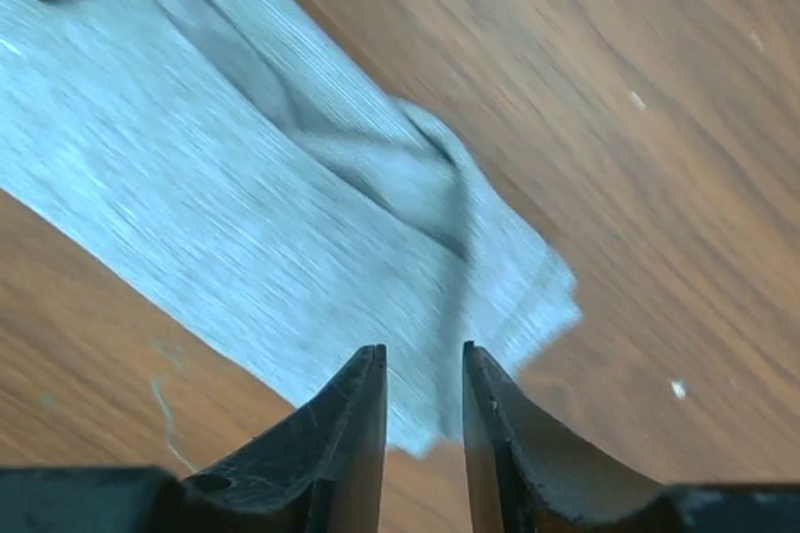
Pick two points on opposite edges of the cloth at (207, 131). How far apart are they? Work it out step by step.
Real size: about 8.6 cm
Edges: (110, 267), (297, 7)
Apparent size = sqrt((297 - 110)^2 + (267 - 7)^2) = 320 px
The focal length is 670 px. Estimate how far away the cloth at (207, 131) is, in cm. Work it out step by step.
Distance = focal length * real size / apparent size = 670 * 8.6 / 320 = 18.0 cm
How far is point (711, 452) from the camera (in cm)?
25.1
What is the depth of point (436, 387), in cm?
20.4
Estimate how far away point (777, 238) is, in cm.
21.6
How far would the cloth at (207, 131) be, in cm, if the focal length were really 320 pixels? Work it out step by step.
Distance = focal length * real size / apparent size = 320 * 8.6 / 320 = 8.6 cm
